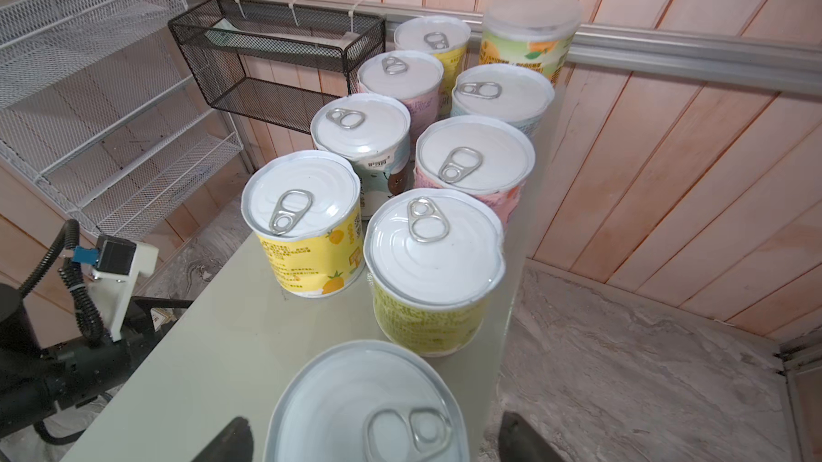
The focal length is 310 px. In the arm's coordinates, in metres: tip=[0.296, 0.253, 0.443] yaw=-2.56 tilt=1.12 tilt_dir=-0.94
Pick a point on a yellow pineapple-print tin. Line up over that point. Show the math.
Yellow pineapple-print tin: at (301, 196)
Spot straight below the gripper: (371, 444)
Error right in the picture ≈ -0.043 m
Error up in the picture ≈ 0.129 m
Picture right, in the arm's axes = (cos(yaw), sin(yaw)) = (cos(-2.56), sin(-2.56)) = (-0.836, -0.549)
Picture up, in the arm's axes = (-sin(yaw), cos(yaw)) = (0.549, -0.836)
Move = error right × picture right + error up × picture up = -0.043 × (-0.836, -0.549) + 0.129 × (0.549, -0.836) = (0.107, -0.084) m
Goal = tip + move = (0.296, 0.253) + (0.107, -0.084) = (0.403, 0.169) m
Distance to move = √(0.107² + (-0.084)²) = 0.136 m
Lined up to begin with (within 0.02 m)? 0.136 ≥ 0.02, so no
